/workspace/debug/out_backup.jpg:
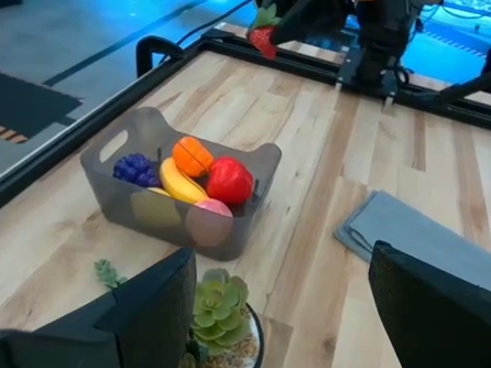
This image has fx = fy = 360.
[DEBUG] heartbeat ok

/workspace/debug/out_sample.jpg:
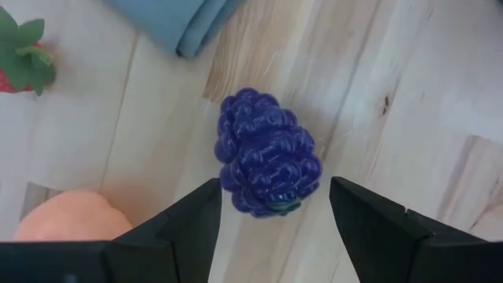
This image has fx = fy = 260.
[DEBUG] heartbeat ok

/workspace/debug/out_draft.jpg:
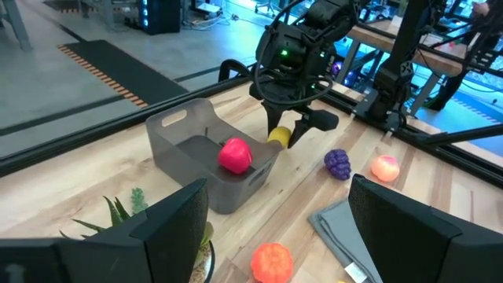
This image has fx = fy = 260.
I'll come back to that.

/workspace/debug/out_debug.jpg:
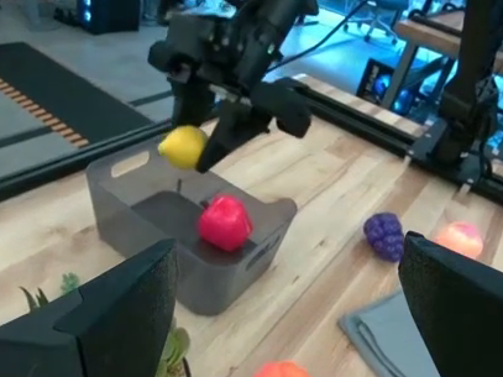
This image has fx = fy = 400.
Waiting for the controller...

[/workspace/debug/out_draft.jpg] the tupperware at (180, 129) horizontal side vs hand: left
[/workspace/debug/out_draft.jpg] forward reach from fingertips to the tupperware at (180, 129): 366 mm
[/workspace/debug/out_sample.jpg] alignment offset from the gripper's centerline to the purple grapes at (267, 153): 4 mm to the left, 14 mm up
